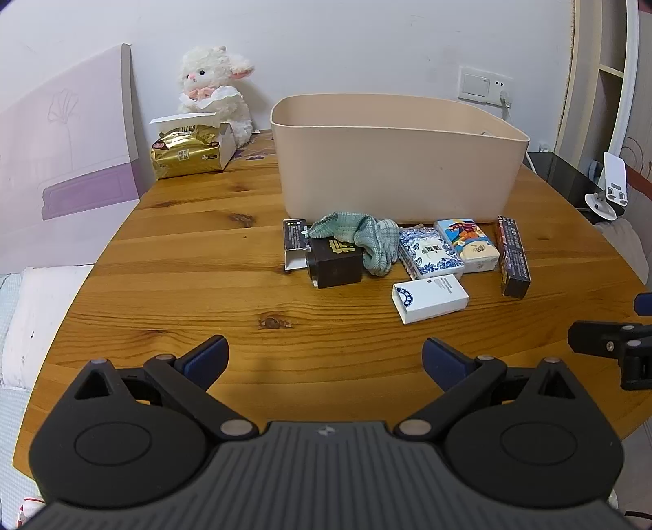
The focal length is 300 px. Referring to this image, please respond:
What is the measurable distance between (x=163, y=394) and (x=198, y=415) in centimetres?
2.1

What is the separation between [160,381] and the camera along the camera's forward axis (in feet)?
0.250

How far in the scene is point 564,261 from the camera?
296 mm

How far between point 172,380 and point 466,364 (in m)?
0.099

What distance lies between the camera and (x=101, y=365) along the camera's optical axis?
0.076 m

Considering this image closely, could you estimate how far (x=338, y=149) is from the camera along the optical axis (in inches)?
10.48

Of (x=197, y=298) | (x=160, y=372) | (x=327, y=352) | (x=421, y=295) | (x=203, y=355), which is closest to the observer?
(x=160, y=372)

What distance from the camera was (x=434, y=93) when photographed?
0.635 metres

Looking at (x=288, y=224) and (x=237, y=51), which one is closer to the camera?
(x=288, y=224)

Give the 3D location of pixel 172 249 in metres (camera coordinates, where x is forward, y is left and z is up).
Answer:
(0.320, 0.182, 0.019)

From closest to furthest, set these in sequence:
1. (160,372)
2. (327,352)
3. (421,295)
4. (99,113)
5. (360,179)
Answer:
(160,372), (327,352), (421,295), (360,179), (99,113)

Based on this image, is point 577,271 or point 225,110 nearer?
point 577,271

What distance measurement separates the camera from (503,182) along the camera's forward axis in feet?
0.974

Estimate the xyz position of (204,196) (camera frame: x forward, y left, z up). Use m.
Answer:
(0.414, 0.183, 0.102)

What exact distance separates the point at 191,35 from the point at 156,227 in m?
0.484

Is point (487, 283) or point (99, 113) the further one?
point (99, 113)

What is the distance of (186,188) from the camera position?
436 mm

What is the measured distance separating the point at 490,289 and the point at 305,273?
0.180 metres

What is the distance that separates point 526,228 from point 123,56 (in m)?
0.844

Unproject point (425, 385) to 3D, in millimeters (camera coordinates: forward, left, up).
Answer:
(197, -68, -85)

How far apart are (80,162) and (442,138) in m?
0.774

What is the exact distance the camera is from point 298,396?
7.63 inches

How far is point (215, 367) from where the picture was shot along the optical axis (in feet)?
0.409
